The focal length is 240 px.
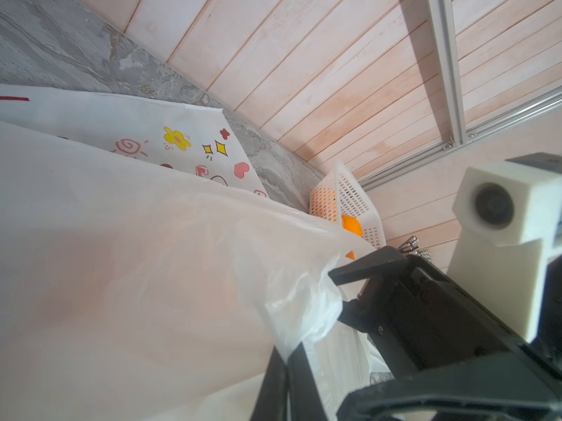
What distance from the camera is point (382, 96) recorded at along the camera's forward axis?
21.65 inches

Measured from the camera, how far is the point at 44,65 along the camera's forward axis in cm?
25.6

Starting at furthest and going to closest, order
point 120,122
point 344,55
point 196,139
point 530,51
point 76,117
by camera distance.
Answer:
point 530,51, point 344,55, point 196,139, point 120,122, point 76,117

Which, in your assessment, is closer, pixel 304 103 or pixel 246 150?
pixel 246 150

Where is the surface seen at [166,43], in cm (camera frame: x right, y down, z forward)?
(-18.3, -25.0, 39.2)

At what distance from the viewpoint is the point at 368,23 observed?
1.360 ft

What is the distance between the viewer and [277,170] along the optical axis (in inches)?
21.08

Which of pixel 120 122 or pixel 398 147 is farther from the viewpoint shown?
pixel 398 147

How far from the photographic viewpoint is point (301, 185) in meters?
0.60

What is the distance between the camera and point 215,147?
15.40 inches

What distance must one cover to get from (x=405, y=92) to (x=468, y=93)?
0.17 m

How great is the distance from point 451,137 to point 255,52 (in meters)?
0.61

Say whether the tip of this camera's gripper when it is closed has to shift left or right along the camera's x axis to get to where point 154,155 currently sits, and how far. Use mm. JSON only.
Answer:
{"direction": "left", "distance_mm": 164}

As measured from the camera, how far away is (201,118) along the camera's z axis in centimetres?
39.5

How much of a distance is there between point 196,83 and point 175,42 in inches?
2.69

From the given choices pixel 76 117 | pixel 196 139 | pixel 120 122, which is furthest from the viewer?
pixel 196 139

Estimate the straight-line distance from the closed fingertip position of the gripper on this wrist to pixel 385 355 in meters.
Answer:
0.10

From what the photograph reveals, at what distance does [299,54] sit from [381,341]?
45.7 centimetres

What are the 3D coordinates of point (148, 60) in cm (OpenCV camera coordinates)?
(-19.5, -20.7, 36.2)

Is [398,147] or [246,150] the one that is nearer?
[246,150]

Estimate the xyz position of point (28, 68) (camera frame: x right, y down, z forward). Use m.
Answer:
(-0.246, -0.130, 0.245)

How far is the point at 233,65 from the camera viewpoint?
441mm

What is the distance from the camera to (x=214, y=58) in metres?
0.42

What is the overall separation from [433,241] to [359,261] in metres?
0.69

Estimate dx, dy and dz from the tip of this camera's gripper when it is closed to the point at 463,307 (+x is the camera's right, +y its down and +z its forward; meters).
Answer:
(0.093, -0.004, 0.026)

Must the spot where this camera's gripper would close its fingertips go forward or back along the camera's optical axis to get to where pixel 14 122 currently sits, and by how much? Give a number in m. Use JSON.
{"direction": "forward", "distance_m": 0.122}

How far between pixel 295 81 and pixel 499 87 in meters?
0.52
